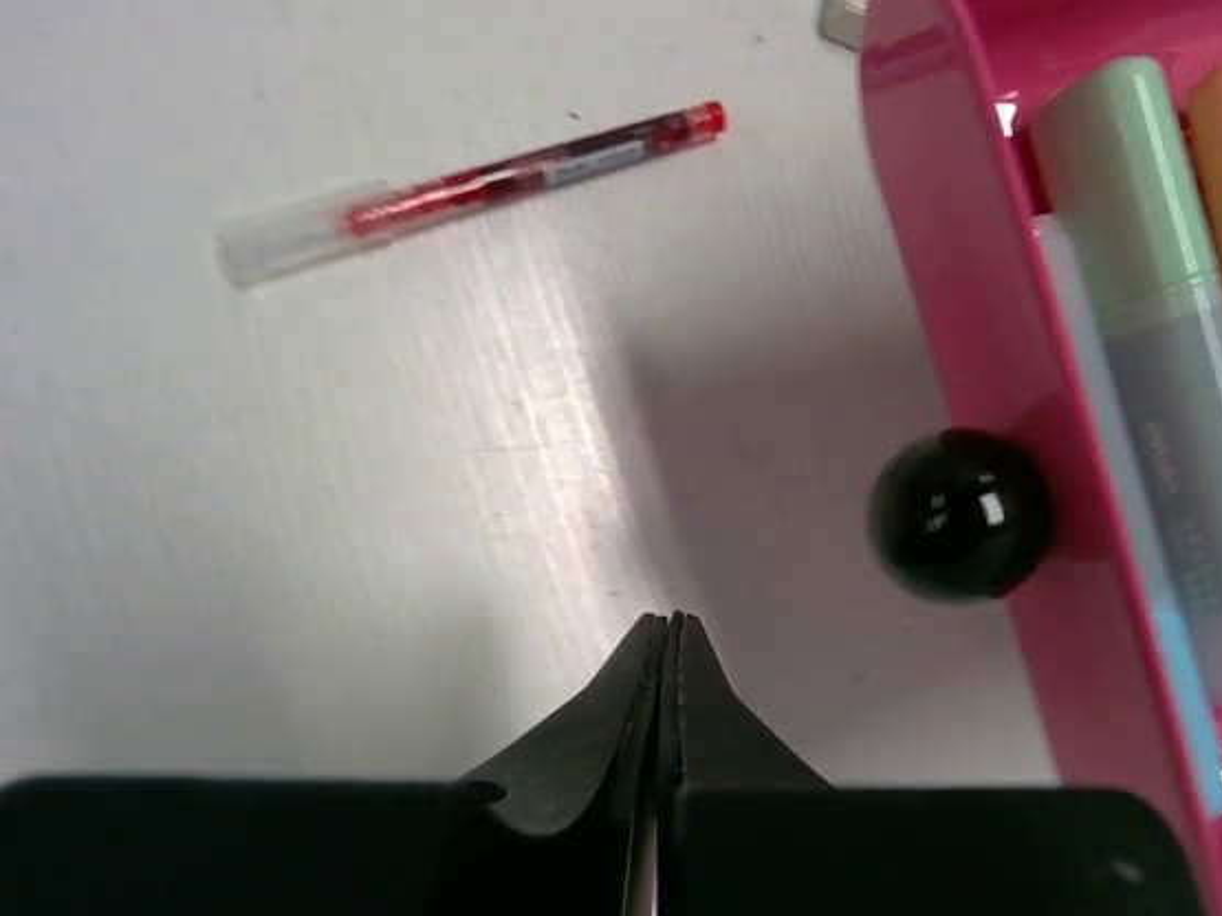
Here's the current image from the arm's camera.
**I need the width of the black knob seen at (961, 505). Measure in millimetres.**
~30 mm

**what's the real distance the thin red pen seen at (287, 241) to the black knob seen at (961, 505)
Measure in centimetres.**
~18.5 cm

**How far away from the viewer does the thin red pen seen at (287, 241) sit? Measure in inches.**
~8.7 in

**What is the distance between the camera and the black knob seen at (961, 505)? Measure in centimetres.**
~13.8 cm

